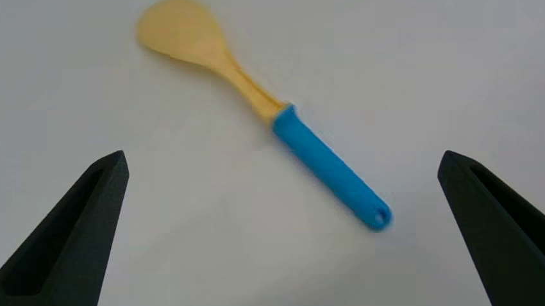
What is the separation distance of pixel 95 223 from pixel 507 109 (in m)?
0.24

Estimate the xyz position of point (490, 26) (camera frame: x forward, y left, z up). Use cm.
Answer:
(26.5, -13.5, 7.8)

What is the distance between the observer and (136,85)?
0.23 m

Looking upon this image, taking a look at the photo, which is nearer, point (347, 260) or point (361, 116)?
point (347, 260)

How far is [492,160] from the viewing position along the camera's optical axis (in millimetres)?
231

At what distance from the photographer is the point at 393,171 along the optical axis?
22.3 centimetres

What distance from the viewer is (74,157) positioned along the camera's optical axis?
209mm

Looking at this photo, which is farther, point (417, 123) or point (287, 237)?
point (417, 123)

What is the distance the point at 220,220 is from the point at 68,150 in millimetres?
87

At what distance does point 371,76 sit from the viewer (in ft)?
0.80

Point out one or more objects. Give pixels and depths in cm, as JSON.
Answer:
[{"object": "spoon", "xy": [261, 104], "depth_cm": 22.4}]

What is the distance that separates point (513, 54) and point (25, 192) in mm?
287

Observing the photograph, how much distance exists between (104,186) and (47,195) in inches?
4.97

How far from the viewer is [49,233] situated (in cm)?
8.3

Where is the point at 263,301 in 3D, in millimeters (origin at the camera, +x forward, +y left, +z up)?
(192, 5, -71)

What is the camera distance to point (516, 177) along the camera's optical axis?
22.9 cm

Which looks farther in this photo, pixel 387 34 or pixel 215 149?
pixel 387 34

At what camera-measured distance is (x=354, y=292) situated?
0.650 feet
